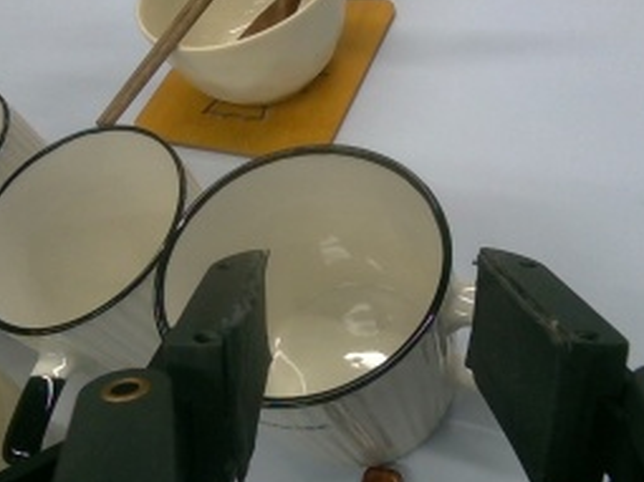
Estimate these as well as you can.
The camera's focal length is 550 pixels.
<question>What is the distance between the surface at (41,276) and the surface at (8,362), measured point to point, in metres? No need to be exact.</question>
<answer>Approx. 0.09 metres.</answer>
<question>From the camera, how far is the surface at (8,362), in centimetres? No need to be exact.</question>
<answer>Approx. 29 centimetres.</answer>
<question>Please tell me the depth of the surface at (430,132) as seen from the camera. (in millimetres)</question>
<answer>Approx. 299 millimetres.</answer>
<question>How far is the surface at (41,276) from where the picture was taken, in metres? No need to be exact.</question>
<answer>Approx. 0.23 metres.</answer>
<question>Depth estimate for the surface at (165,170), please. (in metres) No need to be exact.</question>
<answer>Approx. 0.21 metres.</answer>
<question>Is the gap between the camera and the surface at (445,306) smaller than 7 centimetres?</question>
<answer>No.</answer>
